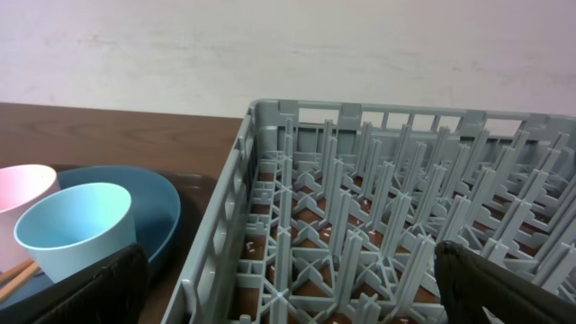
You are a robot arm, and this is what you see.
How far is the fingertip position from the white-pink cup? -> roughly 12.0 inches
